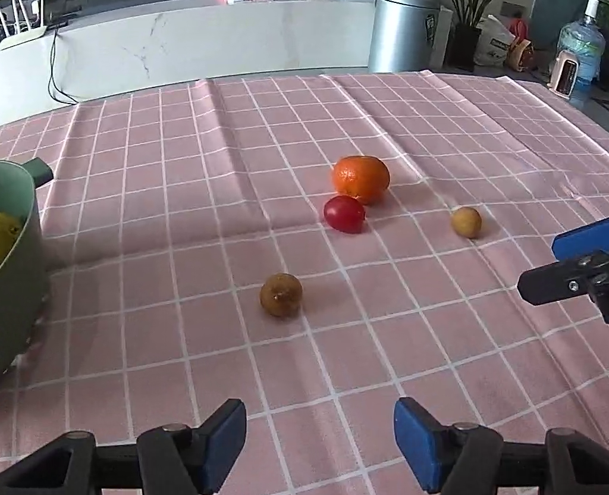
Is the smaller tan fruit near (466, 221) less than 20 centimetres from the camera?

Nope.

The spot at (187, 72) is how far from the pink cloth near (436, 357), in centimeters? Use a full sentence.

The distance of the pink cloth near (436, 357) from the spot at (187, 72) is about 162.9 centimetres.

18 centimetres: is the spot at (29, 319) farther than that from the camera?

Yep.

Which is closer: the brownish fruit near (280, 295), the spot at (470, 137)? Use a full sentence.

Of the brownish fruit near (280, 295) and the spot at (470, 137), the one in front from the camera's view is the brownish fruit near (280, 295).

